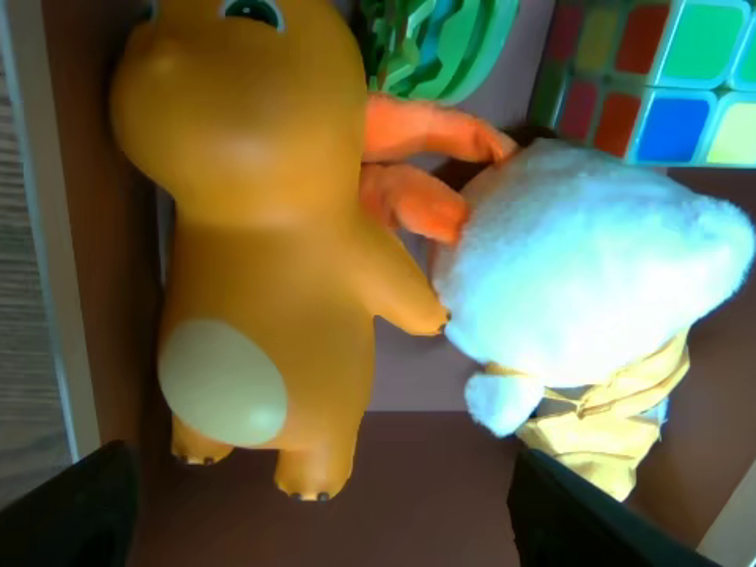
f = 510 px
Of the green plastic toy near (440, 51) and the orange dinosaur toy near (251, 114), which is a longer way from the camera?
the green plastic toy
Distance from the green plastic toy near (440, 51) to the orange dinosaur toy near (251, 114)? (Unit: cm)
~5.7 centimeters
